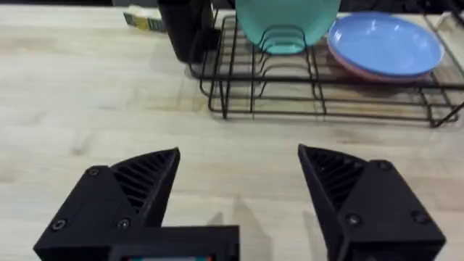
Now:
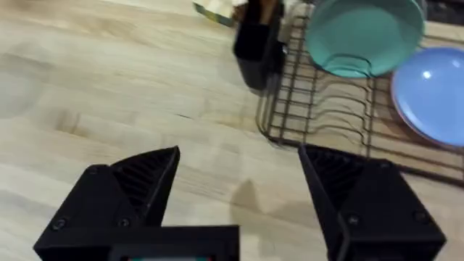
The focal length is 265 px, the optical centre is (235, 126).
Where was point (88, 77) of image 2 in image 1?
out of view
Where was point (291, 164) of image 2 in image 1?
[241, 135]
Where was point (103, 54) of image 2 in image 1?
[13, 66]
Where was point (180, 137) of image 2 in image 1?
[103, 129]
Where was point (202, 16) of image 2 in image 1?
[133, 27]
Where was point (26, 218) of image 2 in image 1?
out of view
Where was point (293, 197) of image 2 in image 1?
[252, 170]
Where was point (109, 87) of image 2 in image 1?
[14, 93]
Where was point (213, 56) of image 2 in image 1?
[144, 54]
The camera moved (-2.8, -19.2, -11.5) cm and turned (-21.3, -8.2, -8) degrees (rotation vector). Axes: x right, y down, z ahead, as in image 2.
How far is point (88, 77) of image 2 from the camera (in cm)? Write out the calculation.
In image 1: out of view, so can't triangulate
Estimated depth ≈ 56.9 cm
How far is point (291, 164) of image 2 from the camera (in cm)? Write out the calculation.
In image 1: (241, 135)
Lens distortion: small
Without the rotation = (241, 135) rotated by (21.3, 8.2, 8) degrees = (287, 36)
Shift in y = 36 - 164 = -128 px
Pixels from centre = 36 - 126 = -90 px
Depth = (focal length * move down - pixels from centre * move ahead) / shift = (265 * (-19.2) - (-90) * (-11.5)) / (-128) = (-5088 - 1035) / (-128) = -6123 / (-128) = 47.8 cm
